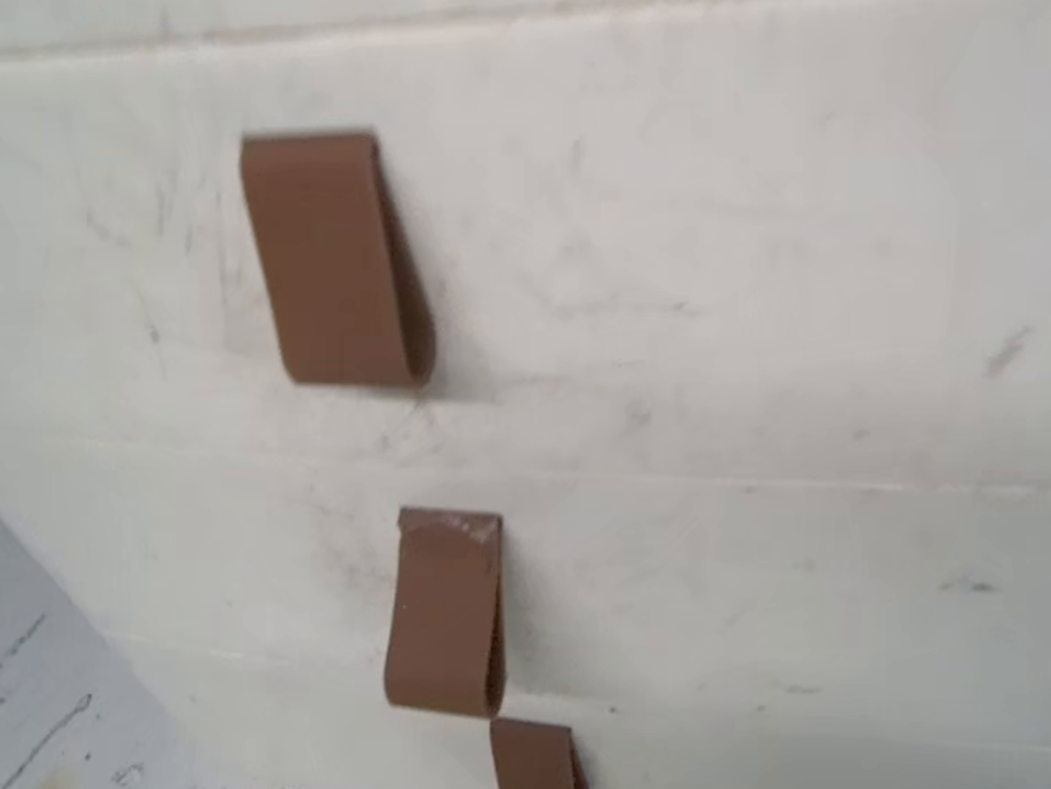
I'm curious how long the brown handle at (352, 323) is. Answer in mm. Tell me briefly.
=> About 36 mm, I think.
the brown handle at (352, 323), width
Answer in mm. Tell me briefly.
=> I'd say 21 mm.
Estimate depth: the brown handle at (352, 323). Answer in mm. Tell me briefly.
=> It's 139 mm away.
